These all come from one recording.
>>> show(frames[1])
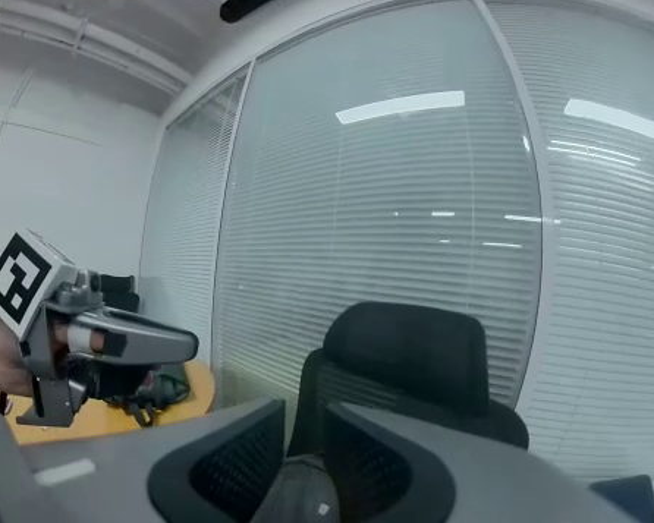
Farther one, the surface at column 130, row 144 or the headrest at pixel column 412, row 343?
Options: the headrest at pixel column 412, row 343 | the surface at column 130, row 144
the surface at column 130, row 144
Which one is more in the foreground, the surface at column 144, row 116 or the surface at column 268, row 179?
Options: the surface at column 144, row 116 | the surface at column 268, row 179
the surface at column 268, row 179
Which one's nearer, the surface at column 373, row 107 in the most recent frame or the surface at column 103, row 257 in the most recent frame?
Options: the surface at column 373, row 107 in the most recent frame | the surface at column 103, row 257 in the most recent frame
the surface at column 373, row 107 in the most recent frame
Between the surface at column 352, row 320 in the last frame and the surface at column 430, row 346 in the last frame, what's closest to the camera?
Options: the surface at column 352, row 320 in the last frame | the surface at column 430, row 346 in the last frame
the surface at column 430, row 346 in the last frame
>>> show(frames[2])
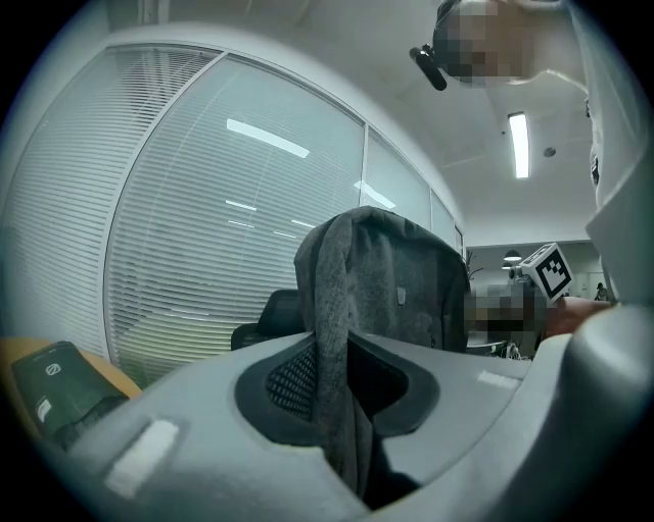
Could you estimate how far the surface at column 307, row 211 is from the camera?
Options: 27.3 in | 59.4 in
27.3 in
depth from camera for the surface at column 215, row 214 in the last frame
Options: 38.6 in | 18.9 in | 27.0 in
18.9 in
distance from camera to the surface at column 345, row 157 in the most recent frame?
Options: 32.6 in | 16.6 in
32.6 in
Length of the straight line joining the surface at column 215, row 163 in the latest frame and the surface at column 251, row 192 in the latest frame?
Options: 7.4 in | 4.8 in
7.4 in
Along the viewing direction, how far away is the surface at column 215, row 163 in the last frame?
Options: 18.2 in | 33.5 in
18.2 in
